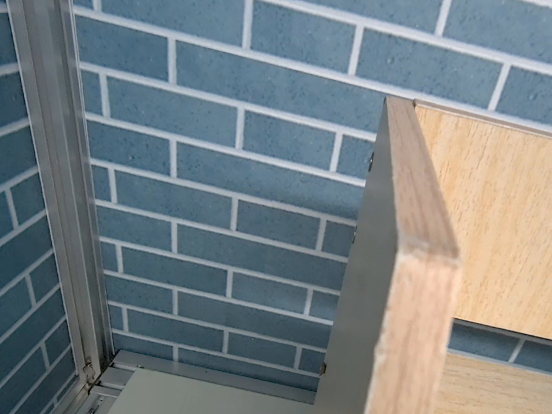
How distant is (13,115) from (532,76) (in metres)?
0.437

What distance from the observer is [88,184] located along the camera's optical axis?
0.474 metres

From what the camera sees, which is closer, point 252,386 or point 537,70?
point 537,70

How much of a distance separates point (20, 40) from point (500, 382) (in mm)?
431

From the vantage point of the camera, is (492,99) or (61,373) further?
(61,373)

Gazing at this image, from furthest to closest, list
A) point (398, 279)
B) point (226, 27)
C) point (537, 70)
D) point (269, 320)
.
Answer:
point (269, 320)
point (226, 27)
point (537, 70)
point (398, 279)

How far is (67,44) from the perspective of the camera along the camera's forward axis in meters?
0.420

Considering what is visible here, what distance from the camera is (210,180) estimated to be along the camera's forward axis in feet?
1.474

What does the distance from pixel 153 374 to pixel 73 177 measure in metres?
0.227

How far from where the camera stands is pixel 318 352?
506 mm

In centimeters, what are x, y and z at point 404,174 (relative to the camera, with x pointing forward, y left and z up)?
(8.2, -2.6, 0.6)

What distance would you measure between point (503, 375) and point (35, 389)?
0.485 m

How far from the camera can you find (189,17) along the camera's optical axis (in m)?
0.396

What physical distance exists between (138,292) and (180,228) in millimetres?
107

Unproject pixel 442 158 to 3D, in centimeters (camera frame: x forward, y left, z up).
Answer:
(16.5, -6.8, 1.7)

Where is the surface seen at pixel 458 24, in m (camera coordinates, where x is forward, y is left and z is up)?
(0.342, -0.149, 0.135)

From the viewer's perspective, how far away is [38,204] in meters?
0.458

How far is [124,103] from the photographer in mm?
439

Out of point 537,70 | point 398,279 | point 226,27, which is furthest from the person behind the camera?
point 226,27

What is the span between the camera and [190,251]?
1.606 feet

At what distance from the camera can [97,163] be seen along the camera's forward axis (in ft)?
1.544

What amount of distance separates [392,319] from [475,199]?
132mm

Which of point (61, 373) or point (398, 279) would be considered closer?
point (398, 279)
